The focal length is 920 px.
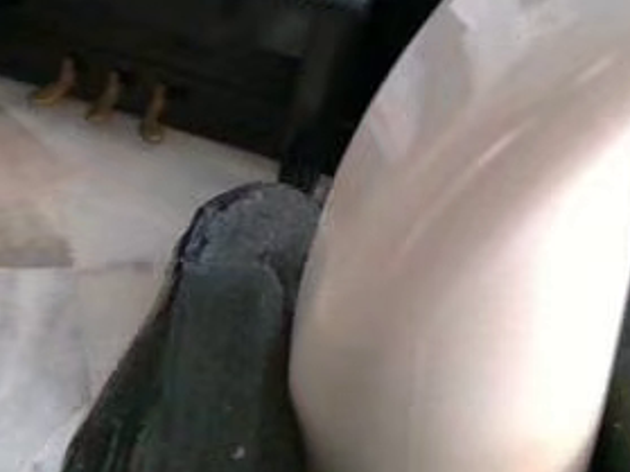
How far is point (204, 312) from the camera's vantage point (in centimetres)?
6.5

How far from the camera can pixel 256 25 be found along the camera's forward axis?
84.5 centimetres

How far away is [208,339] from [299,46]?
0.816 meters

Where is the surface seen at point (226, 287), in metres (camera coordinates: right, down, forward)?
(-0.007, 0.004, 0.067)

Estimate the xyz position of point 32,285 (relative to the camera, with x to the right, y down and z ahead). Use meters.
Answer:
(-0.334, 0.058, 1.067)

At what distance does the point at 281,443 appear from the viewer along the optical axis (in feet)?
0.196

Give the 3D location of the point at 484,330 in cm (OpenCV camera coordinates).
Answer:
(1.0, 0.6, 5.6)

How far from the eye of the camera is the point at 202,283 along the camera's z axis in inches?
2.64

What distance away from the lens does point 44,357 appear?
99.2 centimetres

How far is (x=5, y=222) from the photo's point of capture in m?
1.136

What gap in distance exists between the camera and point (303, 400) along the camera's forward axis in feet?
0.205

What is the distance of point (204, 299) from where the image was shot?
6.6 cm

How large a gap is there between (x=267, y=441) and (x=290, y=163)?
3.013 feet

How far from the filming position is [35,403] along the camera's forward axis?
3.110ft
